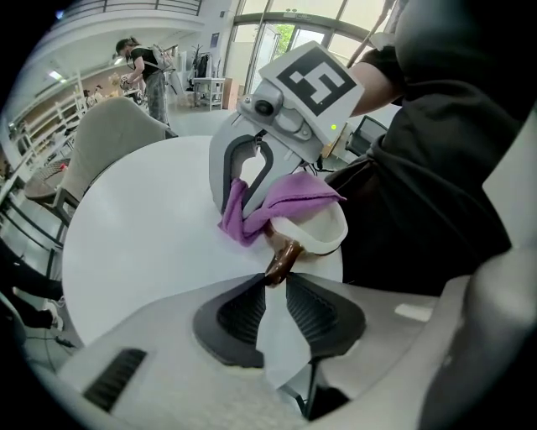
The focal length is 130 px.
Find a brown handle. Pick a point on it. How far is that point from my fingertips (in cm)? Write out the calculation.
Where the fingertips would meet: at (281, 270), depth ≈ 11.0 cm
Brown handle: at (278, 269), depth ≈ 10.9 cm
Ahead = object depth - fingertip depth = 10.9 - 11.0 = -0.1 cm
Right of the fingertips ≈ -0.2 cm
Down from the fingertips ≈ -0.2 cm
Total distance = sqrt(ahead^2 + right^2 + down^2) = sqrt((-0.1)^2 + (-0.2)^2 + (-0.2)^2) = 0.3 cm
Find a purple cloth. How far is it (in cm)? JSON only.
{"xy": [295, 195], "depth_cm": 11.0}
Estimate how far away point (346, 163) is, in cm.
237.2
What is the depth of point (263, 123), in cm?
11.2
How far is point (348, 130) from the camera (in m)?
2.023
